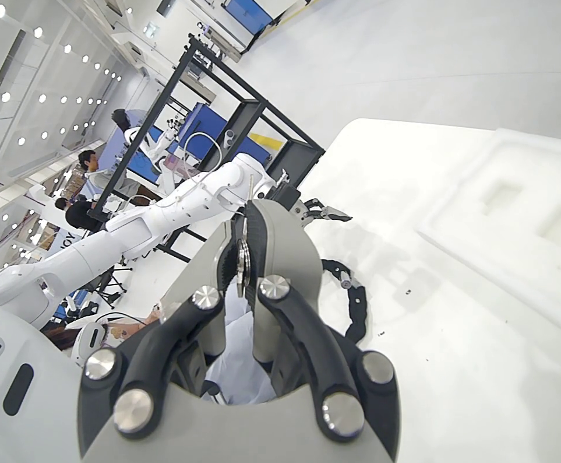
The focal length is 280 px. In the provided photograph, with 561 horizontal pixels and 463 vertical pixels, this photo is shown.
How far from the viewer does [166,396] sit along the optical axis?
61mm

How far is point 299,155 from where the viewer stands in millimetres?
1363

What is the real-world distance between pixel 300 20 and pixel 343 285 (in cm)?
494.5

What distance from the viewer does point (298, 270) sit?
100 millimetres

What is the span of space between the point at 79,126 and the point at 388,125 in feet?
23.124

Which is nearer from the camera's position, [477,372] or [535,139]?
[477,372]

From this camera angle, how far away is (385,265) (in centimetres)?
53.8

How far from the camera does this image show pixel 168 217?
0.588 meters

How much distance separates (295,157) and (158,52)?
19.786 feet

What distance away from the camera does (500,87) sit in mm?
1212

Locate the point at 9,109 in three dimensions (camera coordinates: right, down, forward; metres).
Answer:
(-4.727, -2.125, 4.064)

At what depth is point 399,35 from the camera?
1968mm

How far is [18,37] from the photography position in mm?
3479

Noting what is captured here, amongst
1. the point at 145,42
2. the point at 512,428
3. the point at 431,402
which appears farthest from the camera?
the point at 145,42

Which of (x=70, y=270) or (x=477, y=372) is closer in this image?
(x=477, y=372)

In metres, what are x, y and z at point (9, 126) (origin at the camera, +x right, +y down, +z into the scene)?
(-4.941, -1.905, 4.291)

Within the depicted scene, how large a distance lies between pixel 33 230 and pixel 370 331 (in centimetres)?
730.2
